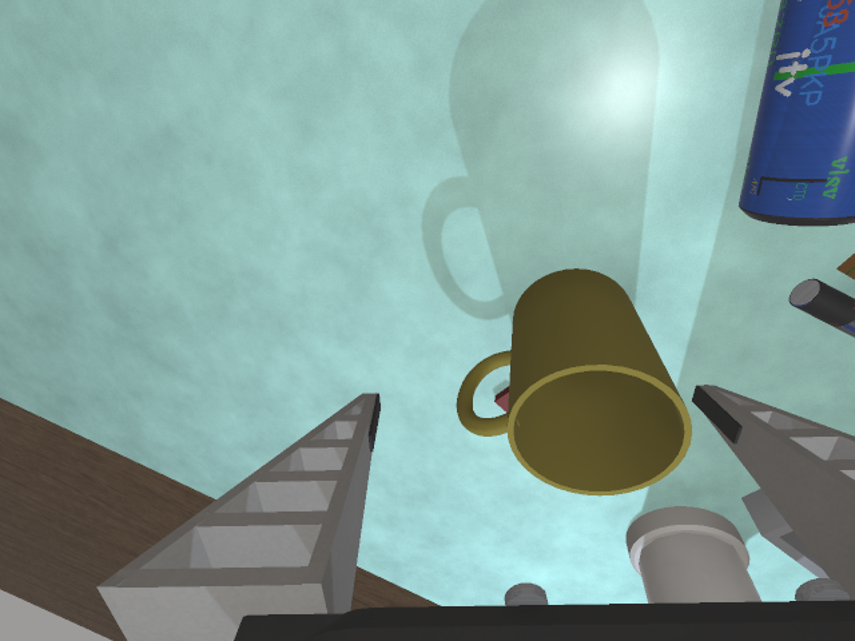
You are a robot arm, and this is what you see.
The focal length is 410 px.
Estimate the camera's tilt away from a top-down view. Approx. 31°
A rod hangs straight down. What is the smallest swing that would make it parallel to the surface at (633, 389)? Approx. 0°
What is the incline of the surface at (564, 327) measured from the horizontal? Approx. 90°
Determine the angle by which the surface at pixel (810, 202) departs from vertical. Approx. 64°
